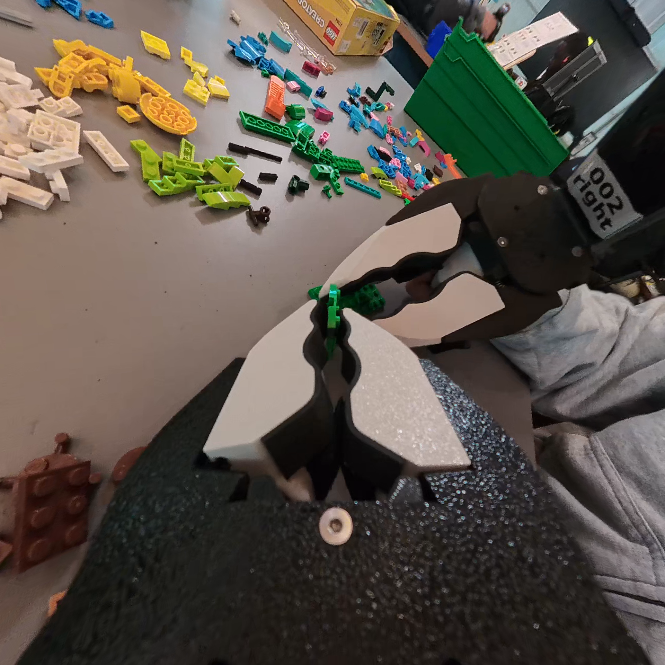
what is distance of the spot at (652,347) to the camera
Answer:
~10.1 in
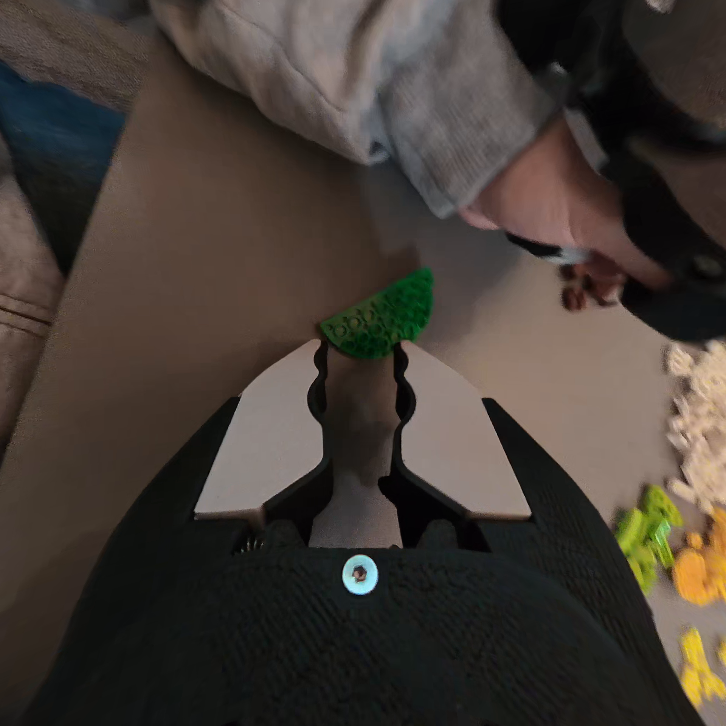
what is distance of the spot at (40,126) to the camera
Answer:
~8.2 in
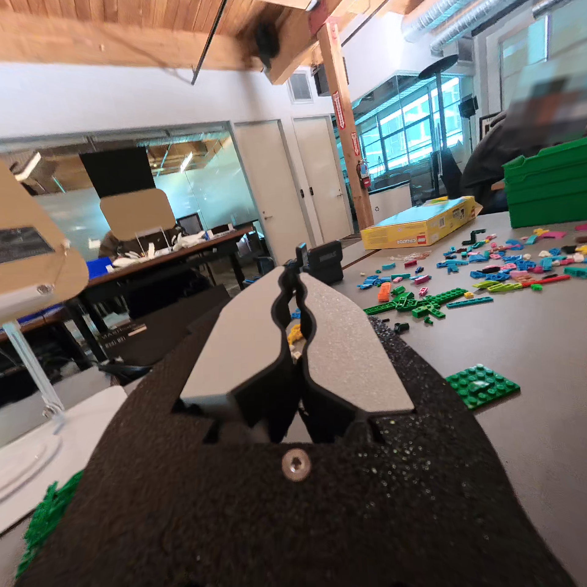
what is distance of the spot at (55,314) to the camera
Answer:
~49.0 in
